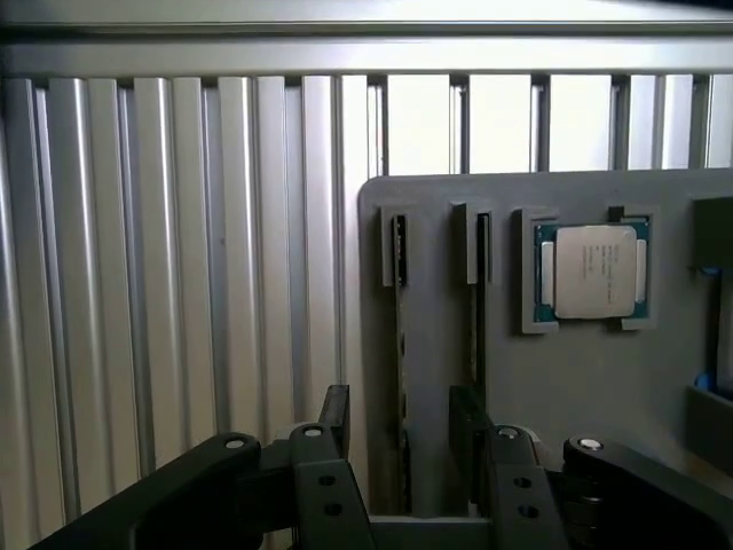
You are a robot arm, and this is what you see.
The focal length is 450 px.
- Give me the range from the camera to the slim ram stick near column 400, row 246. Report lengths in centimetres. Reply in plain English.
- That's 19.7 cm.
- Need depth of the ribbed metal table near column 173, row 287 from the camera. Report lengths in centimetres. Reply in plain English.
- 22.6 cm, roughly.
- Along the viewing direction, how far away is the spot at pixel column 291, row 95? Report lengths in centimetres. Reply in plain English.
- It's roughly 22.2 cm from the lens.
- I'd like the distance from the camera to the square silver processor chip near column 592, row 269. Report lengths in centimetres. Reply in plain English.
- Maybe 20.3 cm.
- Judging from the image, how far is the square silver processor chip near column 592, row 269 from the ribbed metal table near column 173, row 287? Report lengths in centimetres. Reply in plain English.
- The distance is about 20.1 cm.
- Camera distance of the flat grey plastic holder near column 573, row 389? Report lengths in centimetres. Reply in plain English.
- That's 22.3 cm.
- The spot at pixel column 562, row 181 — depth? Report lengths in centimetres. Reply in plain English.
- About 21.6 cm.
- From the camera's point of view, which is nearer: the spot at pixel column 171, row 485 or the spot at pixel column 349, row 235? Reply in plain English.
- That would be the spot at pixel column 171, row 485.
